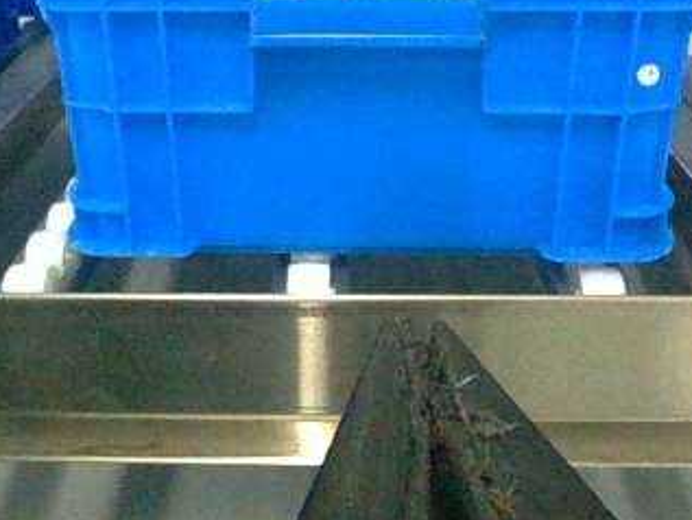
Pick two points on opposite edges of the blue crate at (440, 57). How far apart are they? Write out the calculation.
Physical size ≈ 29.3 cm
Edge pixels: (60, 52), (684, 61)
Apparent size = √((684 − 60)² + (61 − 52)²) = 624 px
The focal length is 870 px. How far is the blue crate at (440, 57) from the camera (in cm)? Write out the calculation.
Depth = focal length × physical size ÷ apparent size = 870 × 29.3 ÷ 624 = 40.9 cm
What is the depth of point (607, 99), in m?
0.41
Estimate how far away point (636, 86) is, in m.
0.41
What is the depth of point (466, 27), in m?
0.38
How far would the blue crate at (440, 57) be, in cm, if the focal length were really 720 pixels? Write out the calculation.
Depth = focal length × physical size ÷ apparent size = 720 × 29.3 ÷ 624 = 33.8 cm
